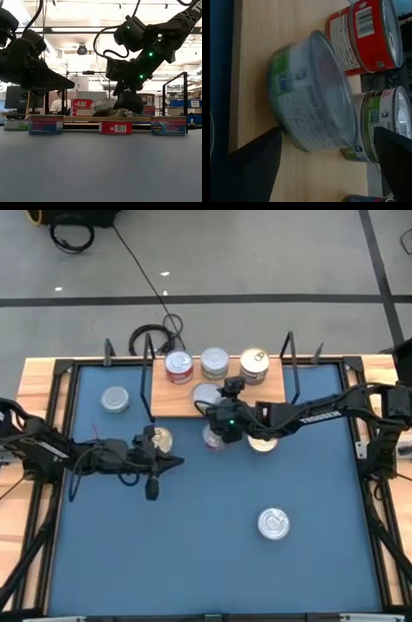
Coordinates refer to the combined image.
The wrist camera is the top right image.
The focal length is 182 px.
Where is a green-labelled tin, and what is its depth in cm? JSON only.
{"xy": [308, 92], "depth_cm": 10.8}
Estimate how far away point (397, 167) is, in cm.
8.0
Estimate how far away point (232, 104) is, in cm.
12.1
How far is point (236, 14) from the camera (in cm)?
13.1
